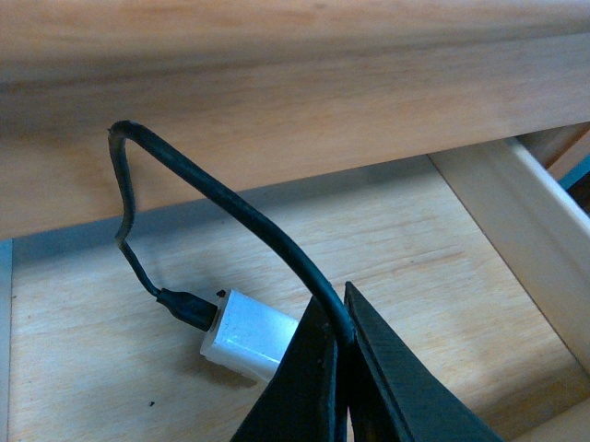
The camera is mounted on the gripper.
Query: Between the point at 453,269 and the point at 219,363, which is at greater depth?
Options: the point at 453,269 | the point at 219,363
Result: the point at 453,269
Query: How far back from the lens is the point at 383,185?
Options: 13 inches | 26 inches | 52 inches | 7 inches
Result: 13 inches
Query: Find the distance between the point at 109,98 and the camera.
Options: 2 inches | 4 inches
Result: 4 inches
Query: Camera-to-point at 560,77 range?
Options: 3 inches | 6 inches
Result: 6 inches
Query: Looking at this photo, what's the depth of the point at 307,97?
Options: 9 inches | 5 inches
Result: 5 inches
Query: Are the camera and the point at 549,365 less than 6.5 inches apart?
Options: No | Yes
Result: No
